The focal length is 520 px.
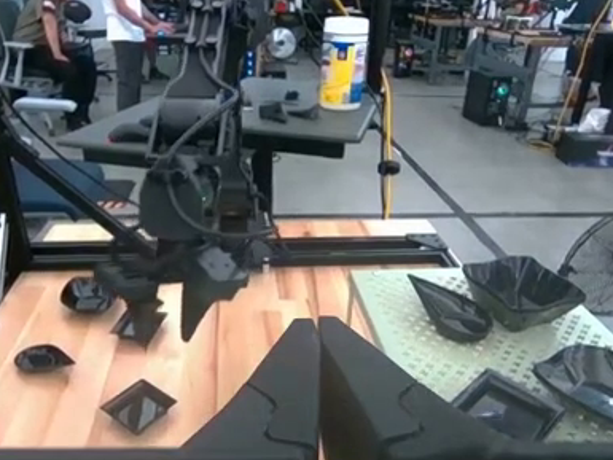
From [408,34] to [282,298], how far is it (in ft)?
20.676

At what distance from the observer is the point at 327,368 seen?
83 mm

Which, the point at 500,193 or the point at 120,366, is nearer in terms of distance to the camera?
the point at 120,366

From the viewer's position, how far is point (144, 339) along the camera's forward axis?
662 mm

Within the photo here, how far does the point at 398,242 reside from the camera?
94.1cm

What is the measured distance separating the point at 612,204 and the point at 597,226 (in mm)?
1577

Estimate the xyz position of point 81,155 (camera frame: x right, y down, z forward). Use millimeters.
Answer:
(-547, -182, 1229)

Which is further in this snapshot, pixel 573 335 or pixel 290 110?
pixel 290 110

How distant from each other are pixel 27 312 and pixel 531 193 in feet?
10.788

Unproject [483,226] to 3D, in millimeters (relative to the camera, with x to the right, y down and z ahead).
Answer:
(970, -14, 2935)

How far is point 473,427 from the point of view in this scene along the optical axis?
0.210 ft

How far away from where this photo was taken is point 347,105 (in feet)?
4.228

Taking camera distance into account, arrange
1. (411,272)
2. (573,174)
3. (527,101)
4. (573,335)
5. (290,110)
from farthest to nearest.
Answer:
(527,101) → (573,174) → (290,110) → (411,272) → (573,335)

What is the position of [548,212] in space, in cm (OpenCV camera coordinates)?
(141.3, -9.9, 313.8)

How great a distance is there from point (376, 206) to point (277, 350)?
2.952m

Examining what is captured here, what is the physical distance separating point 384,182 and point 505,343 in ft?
3.240

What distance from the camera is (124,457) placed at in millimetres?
34

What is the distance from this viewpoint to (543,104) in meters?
4.889

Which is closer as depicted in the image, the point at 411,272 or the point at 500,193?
the point at 411,272

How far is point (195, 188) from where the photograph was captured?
46.0 cm

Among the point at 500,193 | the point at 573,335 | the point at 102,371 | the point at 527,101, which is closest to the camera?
the point at 573,335

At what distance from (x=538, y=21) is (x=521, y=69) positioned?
1.882 feet

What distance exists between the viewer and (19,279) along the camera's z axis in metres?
0.778
